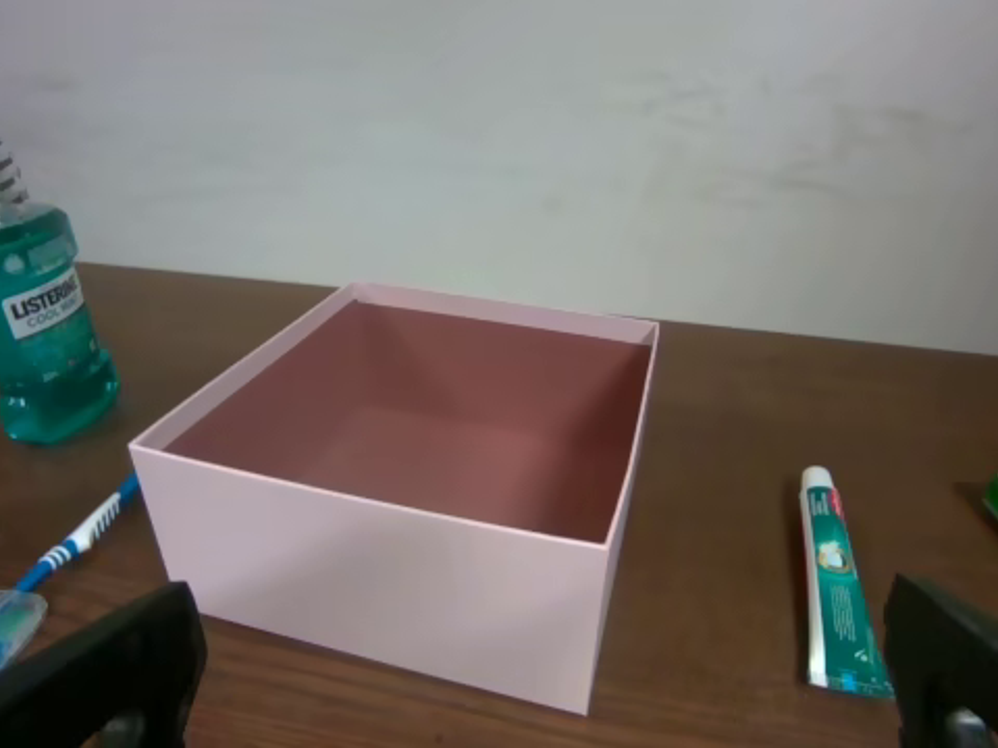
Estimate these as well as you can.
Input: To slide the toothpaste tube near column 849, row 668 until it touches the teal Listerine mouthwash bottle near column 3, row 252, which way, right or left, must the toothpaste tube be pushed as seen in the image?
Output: left
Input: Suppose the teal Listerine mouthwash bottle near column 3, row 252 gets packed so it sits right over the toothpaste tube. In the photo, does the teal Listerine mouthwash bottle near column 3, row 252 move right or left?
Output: right
